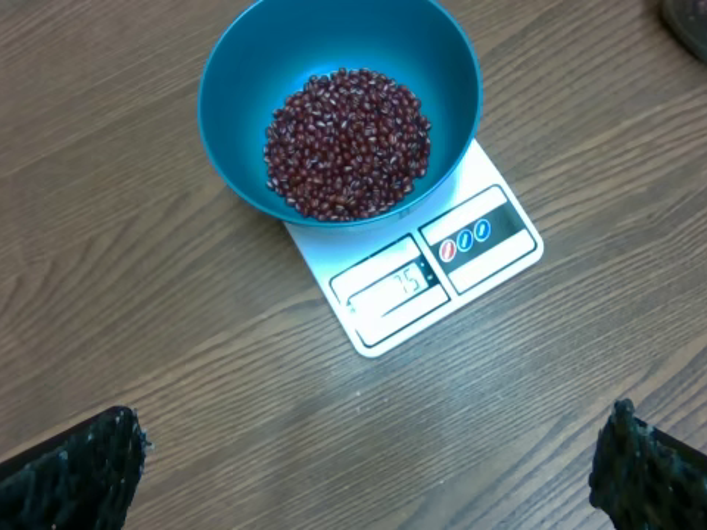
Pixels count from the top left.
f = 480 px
* **estimated depth of the scale @ (x=455, y=256):** 334mm
* **the spot at (x=662, y=220) ↔ the spot at (x=460, y=236) distance:** 154mm
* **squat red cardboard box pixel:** No squat red cardboard box visible
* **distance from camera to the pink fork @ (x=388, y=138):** Not found
